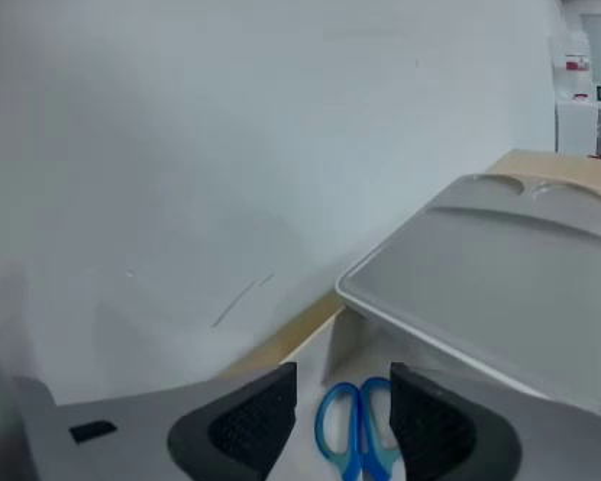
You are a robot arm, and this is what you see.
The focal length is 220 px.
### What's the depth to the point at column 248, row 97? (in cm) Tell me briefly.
Roughly 20.7 centimetres from the viewpoint.

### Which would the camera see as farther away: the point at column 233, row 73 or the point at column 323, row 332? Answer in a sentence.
The point at column 233, row 73 is the more distant one.

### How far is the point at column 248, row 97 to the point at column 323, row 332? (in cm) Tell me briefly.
Roughly 23.3 centimetres.

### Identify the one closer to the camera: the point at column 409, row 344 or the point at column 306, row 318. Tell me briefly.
The point at column 409, row 344, I think.

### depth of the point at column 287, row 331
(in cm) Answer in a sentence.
I'd say 27.9 centimetres.

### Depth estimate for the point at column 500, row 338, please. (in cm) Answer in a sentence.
It's roughly 7.4 centimetres from the lens.

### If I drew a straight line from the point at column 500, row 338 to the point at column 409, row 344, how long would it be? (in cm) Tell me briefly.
approx 5.1 centimetres

